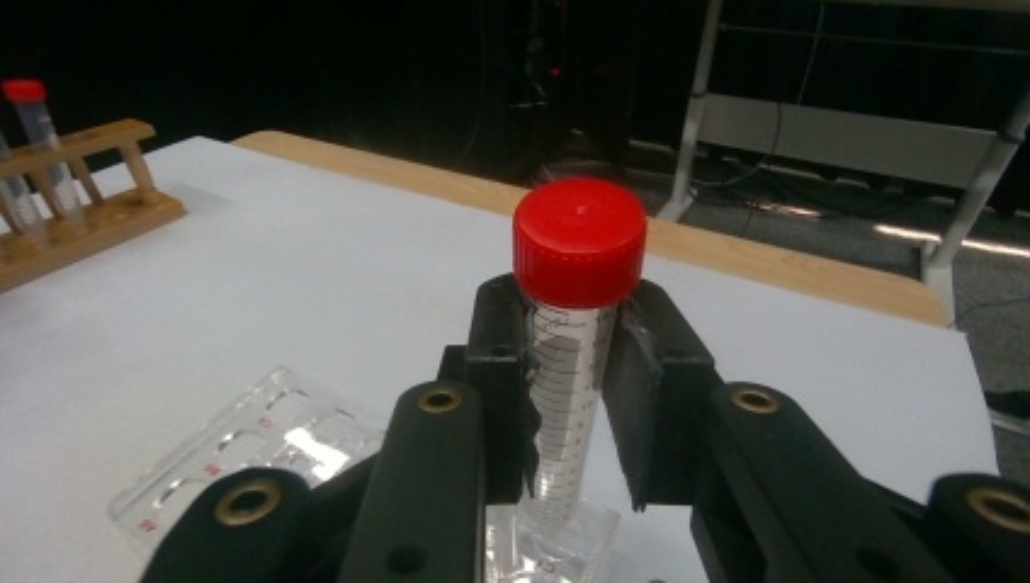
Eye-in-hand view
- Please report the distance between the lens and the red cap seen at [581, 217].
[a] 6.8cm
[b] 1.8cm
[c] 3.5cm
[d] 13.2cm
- a
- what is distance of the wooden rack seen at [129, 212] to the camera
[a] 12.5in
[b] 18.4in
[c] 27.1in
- b
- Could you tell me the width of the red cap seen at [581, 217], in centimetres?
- 1.6cm
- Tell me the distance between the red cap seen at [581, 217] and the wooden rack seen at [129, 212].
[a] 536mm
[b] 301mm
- a
